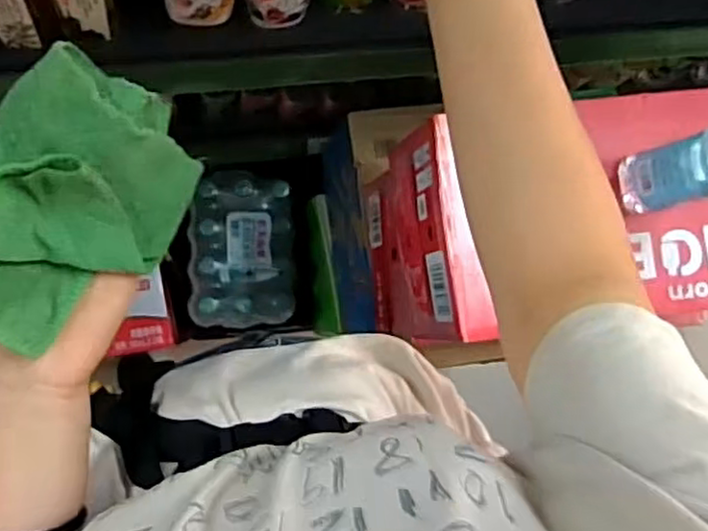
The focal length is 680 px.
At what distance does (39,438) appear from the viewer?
1.224ft

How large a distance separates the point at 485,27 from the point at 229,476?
0.26 meters

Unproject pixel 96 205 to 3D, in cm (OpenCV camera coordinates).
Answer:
(-14.3, -3.3, 36.6)

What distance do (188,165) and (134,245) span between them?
0.06 m

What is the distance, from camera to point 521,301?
409 millimetres

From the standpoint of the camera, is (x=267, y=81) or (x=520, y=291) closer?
(x=520, y=291)

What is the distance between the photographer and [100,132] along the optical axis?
350mm

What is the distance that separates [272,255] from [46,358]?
701 millimetres

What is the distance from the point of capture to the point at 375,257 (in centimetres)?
88.2

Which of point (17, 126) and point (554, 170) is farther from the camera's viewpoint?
point (554, 170)

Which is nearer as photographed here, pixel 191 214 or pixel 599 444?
pixel 599 444

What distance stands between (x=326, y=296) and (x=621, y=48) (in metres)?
0.58

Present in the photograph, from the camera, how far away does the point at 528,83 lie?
1.217ft

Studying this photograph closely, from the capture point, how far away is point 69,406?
1.259ft

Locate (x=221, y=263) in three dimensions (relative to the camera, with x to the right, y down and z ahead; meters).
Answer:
(-0.207, -0.003, 1.043)

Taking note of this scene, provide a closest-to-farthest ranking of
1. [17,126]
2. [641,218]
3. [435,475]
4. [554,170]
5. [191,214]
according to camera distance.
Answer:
1. [435,475]
2. [17,126]
3. [554,170]
4. [641,218]
5. [191,214]

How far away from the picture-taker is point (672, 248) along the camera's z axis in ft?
2.30

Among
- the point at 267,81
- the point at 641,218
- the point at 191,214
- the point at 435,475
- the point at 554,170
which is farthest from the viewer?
the point at 191,214

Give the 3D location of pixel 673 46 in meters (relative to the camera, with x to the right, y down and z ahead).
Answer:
(0.480, -0.332, 1.128)

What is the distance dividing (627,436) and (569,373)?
0.06m

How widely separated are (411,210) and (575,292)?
35.8 centimetres

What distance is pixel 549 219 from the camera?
1.258ft

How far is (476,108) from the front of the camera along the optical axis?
0.39 m
